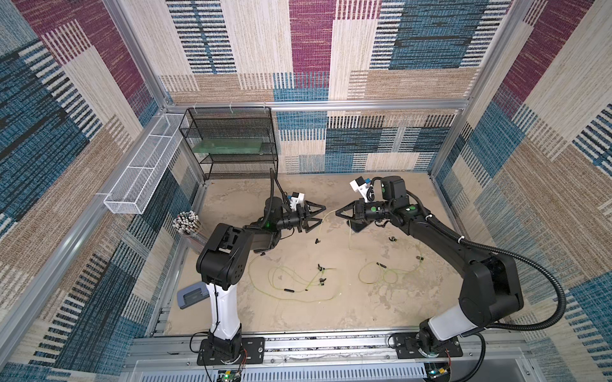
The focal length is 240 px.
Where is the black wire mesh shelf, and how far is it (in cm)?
(236, 140), 109.1 cm
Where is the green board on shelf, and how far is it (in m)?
(210, 145), 0.996 m
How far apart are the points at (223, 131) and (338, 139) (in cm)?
51.8
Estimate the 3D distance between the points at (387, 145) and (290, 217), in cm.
62.3
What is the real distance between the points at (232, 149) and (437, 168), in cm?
99.5
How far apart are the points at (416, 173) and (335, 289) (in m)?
0.760
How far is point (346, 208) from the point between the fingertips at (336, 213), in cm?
4.2
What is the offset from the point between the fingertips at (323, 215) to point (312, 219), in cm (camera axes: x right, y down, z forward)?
-4.2, 1.8, 3.3
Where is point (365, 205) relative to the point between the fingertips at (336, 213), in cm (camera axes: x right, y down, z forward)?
8.4, -3.0, -5.3
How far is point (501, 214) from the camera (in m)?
0.841
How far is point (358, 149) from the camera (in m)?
1.169
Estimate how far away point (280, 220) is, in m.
0.836
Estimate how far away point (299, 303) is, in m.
0.846
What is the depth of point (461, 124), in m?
1.030
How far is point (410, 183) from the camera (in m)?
1.195
